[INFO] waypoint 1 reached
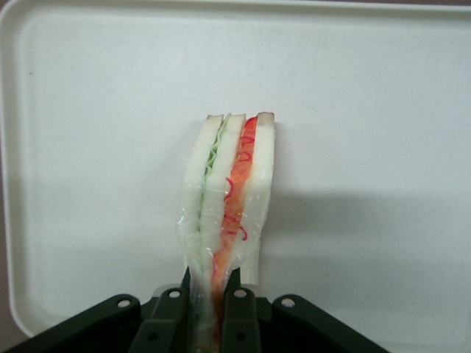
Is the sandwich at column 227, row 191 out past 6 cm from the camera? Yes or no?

yes

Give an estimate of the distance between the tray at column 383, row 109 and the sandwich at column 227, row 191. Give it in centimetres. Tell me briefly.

Estimated: 13.6 cm.

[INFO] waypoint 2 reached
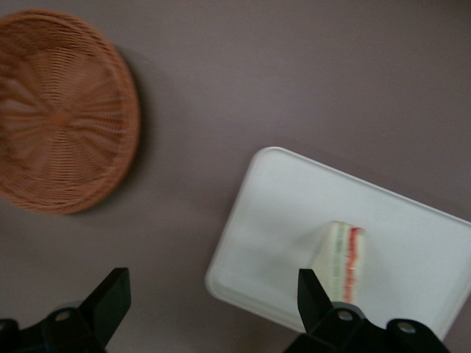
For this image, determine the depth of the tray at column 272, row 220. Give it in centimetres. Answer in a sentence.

I'd say 45.3 cm.

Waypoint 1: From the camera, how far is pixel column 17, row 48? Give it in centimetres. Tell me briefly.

Roughly 21.1 cm from the viewpoint.

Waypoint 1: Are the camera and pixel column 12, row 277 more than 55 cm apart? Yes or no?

no

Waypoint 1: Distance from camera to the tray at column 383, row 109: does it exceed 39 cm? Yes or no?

no

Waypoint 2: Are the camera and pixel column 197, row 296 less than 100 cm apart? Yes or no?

yes

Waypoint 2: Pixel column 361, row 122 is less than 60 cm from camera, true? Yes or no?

yes

